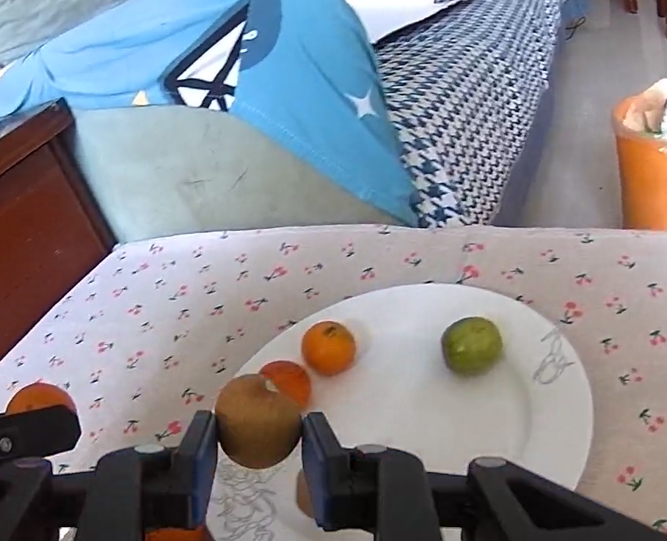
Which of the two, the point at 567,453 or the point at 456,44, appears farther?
the point at 456,44

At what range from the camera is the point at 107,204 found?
541 millimetres

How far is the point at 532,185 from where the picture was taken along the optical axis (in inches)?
41.11

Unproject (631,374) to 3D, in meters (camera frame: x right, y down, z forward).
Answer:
(0.159, 0.052, 0.255)

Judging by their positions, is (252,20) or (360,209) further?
(360,209)

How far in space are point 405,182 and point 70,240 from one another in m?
0.339

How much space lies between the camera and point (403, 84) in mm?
559

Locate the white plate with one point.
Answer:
[521, 449]

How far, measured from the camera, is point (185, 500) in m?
0.088

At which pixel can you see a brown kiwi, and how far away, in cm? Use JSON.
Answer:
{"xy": [258, 421], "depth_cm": 13.4}

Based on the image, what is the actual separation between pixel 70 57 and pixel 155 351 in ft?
0.939

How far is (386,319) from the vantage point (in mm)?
336

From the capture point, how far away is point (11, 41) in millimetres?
617

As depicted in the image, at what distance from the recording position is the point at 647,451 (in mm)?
216

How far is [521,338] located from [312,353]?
0.117 m

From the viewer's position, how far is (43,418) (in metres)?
0.168

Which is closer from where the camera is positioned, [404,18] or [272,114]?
[272,114]

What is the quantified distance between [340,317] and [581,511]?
0.906ft

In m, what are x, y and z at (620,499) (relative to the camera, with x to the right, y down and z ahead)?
(0.131, 0.098, 0.204)
